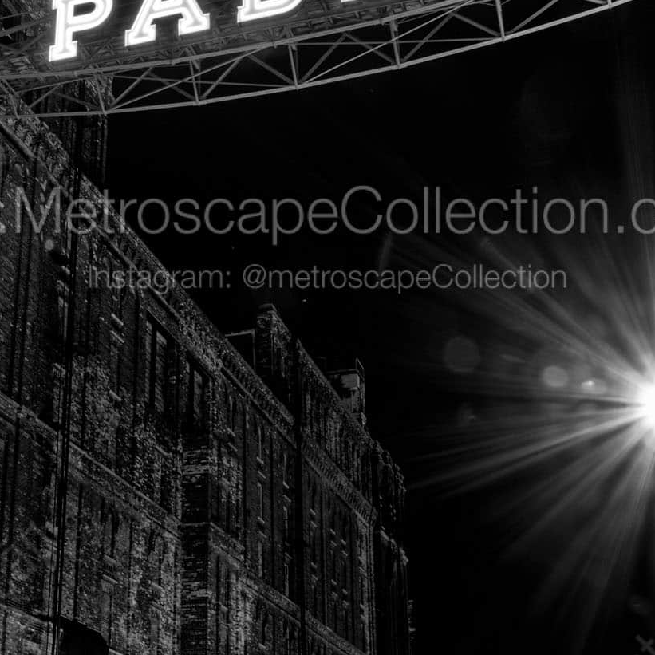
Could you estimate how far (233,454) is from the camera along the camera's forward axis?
46744mm

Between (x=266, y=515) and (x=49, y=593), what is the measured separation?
21162mm

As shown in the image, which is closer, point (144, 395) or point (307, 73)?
point (307, 73)

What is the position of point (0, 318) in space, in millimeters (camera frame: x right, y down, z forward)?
(-8140, -224, 29447)

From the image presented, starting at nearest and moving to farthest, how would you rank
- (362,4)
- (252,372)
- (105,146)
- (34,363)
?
(362,4) < (34,363) < (105,146) < (252,372)

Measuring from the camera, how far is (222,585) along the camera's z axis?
141 feet

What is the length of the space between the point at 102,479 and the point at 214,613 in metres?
8.90

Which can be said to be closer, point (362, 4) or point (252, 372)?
point (362, 4)

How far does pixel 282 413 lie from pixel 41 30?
28.0 metres

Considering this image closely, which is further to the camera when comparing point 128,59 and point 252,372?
point 252,372

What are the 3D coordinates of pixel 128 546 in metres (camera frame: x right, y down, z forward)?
(-6.09, 6.68, 36.71)

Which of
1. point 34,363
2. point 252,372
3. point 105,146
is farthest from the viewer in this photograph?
point 252,372

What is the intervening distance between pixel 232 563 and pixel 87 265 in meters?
14.3

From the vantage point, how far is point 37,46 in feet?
90.1

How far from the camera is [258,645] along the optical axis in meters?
47.2

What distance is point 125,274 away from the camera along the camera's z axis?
126 feet

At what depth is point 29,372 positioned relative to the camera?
100 ft

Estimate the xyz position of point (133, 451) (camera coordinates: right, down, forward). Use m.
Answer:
(-6.13, 3.89, 37.66)

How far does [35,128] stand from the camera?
3185 cm

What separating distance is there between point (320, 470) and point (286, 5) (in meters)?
36.5

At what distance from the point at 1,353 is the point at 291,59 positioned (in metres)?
10.3

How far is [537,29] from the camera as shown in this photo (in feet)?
86.1

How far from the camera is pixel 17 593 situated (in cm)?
2848
